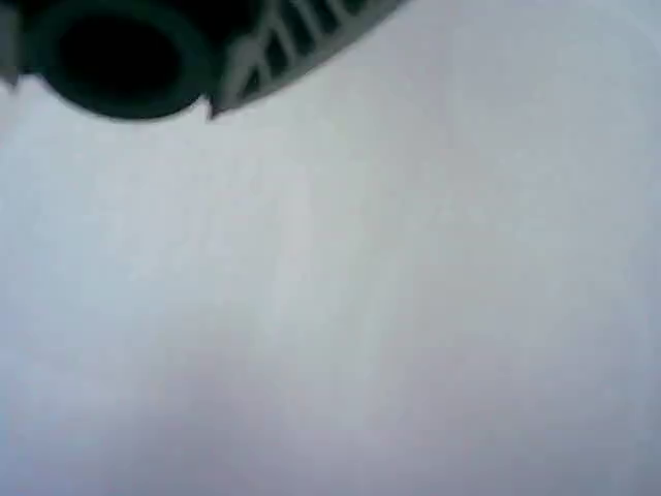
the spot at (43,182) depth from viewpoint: 20.6 cm.
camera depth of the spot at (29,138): 19.8 cm.
